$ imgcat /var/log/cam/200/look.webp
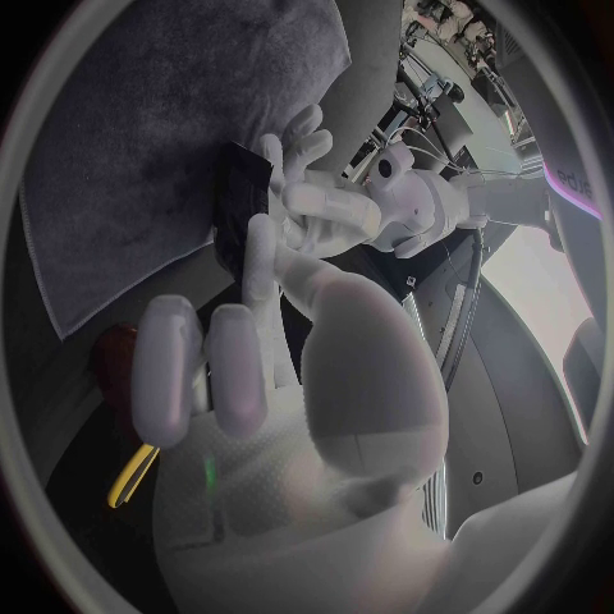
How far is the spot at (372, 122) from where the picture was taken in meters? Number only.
0.412
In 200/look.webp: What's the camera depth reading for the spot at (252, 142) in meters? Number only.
0.167
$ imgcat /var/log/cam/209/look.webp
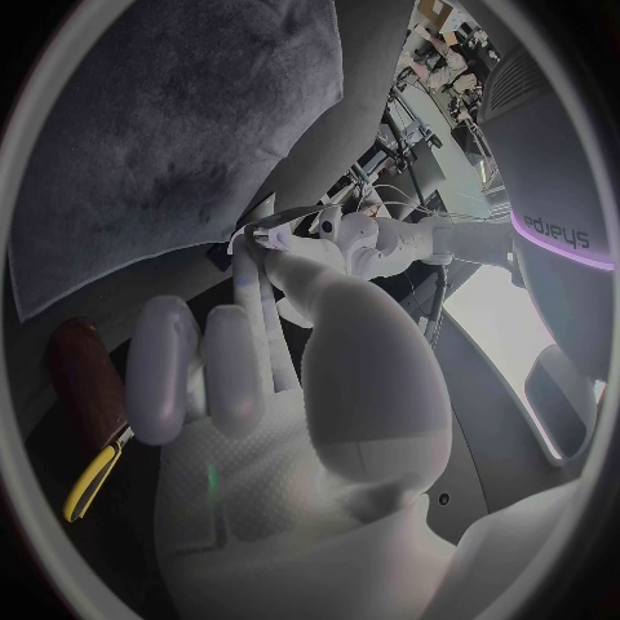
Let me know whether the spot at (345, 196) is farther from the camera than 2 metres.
no
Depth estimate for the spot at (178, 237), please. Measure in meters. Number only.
0.185
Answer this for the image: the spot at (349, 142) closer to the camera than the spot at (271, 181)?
no
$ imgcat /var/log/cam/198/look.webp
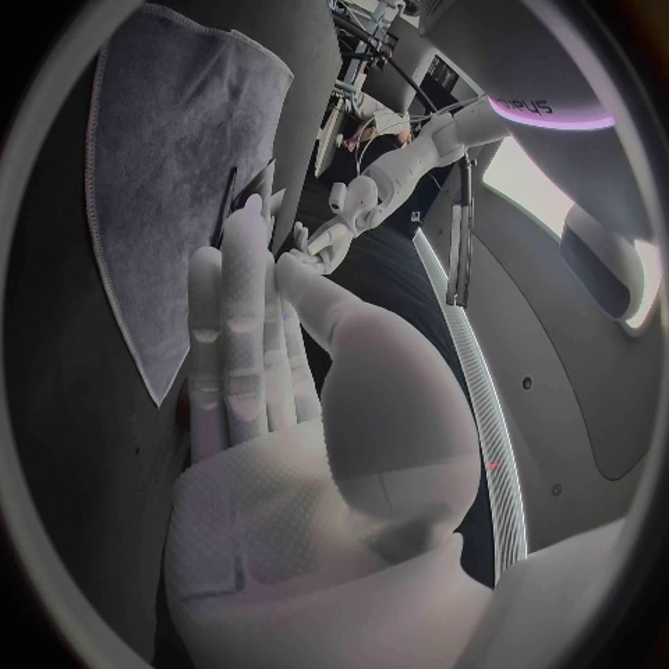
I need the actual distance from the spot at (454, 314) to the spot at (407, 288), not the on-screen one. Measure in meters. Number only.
0.594
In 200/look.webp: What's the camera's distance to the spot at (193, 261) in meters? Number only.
0.222
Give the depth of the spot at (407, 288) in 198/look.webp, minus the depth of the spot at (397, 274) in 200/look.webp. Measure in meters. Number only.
-0.970
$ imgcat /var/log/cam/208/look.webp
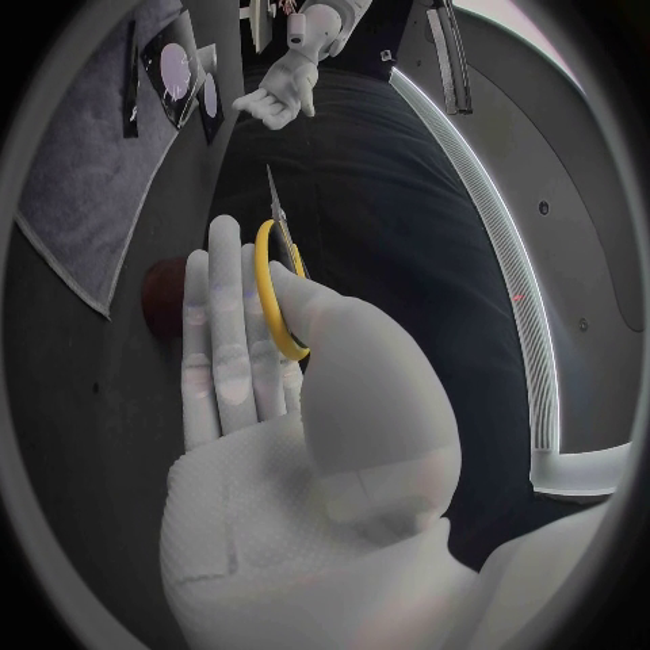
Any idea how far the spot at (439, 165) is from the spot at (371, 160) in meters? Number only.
0.717
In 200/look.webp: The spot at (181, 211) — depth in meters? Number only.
0.147
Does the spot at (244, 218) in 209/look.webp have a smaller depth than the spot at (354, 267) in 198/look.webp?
yes
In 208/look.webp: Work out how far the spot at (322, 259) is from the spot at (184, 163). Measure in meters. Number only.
0.578
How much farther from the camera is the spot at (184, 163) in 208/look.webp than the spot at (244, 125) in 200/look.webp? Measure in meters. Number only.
0.061
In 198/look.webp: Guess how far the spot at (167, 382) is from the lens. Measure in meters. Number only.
0.181
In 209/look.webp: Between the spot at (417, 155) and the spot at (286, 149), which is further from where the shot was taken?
spot at (417, 155)
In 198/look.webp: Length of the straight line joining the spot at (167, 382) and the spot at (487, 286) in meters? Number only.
2.297
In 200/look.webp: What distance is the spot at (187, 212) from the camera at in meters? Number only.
0.156
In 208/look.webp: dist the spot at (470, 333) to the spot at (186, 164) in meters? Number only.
1.196
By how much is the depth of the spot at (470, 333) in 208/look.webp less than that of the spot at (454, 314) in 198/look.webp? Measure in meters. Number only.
0.944
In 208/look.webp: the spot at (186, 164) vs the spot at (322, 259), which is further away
spot at (322, 259)
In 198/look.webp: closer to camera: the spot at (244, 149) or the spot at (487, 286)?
spot at (244, 149)
